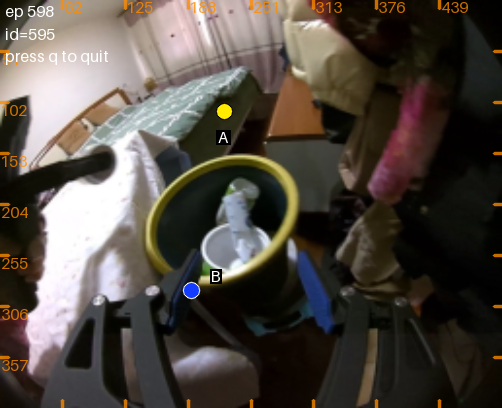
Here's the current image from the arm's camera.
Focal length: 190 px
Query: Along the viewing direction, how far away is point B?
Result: 93mm
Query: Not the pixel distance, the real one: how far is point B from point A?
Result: 1345mm
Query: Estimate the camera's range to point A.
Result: 1230mm
